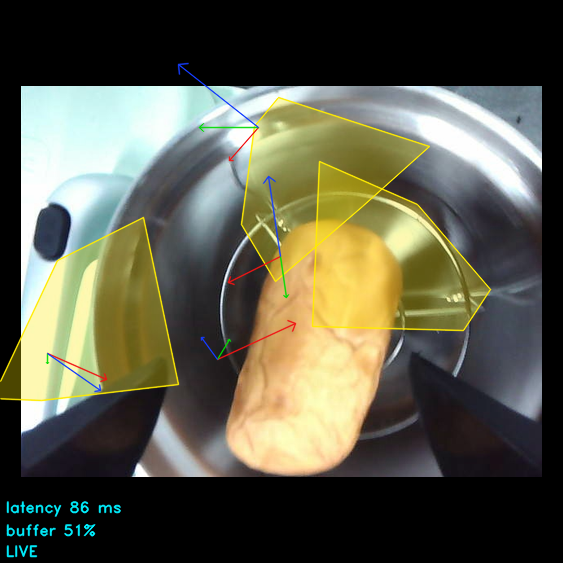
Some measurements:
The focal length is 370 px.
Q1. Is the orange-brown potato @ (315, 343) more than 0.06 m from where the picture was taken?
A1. yes

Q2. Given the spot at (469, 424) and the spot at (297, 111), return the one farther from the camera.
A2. the spot at (297, 111)

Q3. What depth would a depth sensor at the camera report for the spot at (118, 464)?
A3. about 0.094 m

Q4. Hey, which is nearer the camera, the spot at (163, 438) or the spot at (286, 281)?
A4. the spot at (286, 281)

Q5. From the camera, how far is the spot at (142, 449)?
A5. about 0.105 m

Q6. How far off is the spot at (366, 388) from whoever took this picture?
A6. about 0.111 m

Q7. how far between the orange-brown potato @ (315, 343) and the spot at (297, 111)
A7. about 0.073 m

